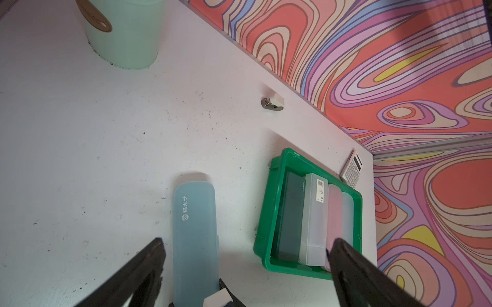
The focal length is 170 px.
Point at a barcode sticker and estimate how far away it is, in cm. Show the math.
Pixel: (320, 189)
Opposite edges: (319, 201), (320, 180)
Apparent span = √((320 − 319)² + (201 − 180)²) = 21 px
Physical span ≈ 5.7 cm
Distance = focal length × physical span / apparent span = 170 × 5.7 / 21 = 46.1 cm
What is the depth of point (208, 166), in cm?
36.1
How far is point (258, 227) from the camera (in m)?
0.40
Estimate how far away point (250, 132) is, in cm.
44.0
